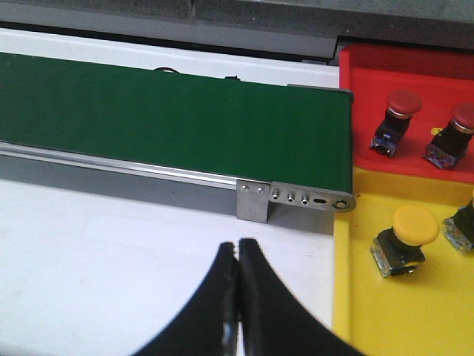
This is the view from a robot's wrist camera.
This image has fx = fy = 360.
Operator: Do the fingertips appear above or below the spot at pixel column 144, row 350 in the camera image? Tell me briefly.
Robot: In the camera image, the fingertips are above the spot at pixel column 144, row 350.
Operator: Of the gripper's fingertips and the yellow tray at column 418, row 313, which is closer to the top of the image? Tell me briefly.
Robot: The gripper's fingertips are closer to the top edge than the yellow tray at column 418, row 313.
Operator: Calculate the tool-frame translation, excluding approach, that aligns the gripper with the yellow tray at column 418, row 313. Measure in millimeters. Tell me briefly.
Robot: It's 164 mm right and 171 mm down.
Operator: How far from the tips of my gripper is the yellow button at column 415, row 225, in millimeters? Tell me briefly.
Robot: Estimated at 244 mm.
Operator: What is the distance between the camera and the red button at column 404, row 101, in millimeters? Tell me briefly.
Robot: Its depth is about 409 mm.
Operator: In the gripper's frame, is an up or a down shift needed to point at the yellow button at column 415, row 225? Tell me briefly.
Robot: Move the gripper down.
